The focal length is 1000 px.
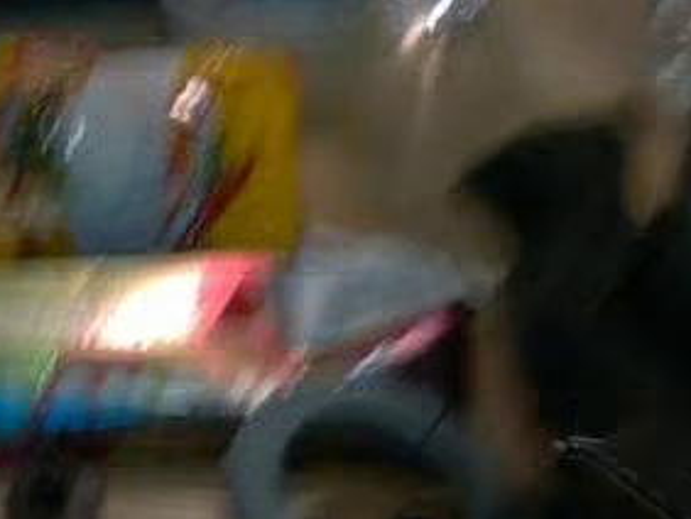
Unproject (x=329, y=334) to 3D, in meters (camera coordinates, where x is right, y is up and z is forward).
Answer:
(-0.004, -0.018, 0.241)

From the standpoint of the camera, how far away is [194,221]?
0.27m

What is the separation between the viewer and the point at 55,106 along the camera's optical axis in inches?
10.70

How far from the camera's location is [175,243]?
0.878ft

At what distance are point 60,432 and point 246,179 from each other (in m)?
0.09

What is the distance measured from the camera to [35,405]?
220mm

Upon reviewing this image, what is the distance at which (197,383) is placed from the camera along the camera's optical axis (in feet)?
0.74

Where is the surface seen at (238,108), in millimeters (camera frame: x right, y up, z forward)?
(-30, 42, 278)

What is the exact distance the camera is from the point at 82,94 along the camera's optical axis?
0.27m

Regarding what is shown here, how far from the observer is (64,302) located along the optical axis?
23.8cm

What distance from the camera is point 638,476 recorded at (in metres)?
0.10

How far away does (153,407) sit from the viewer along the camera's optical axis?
0.22 meters

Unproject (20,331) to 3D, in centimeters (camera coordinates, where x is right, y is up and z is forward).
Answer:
(-7.8, -1.7, 23.1)
